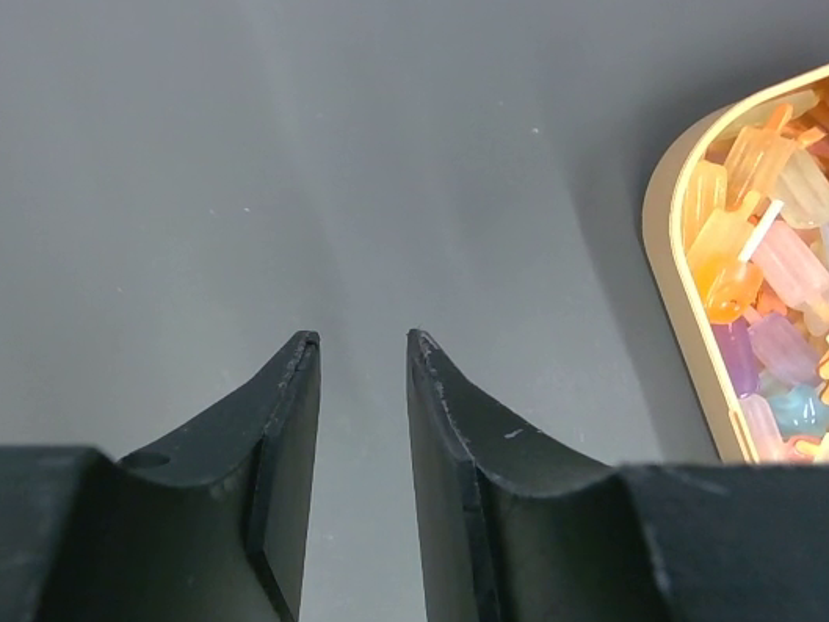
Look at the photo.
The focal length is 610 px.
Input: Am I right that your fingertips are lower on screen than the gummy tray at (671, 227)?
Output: Yes.
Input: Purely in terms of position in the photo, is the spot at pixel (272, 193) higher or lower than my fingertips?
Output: The spot at pixel (272, 193) is higher in the photo.
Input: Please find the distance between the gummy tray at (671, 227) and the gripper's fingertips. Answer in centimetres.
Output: Around 9cm to the gummy tray at (671, 227).
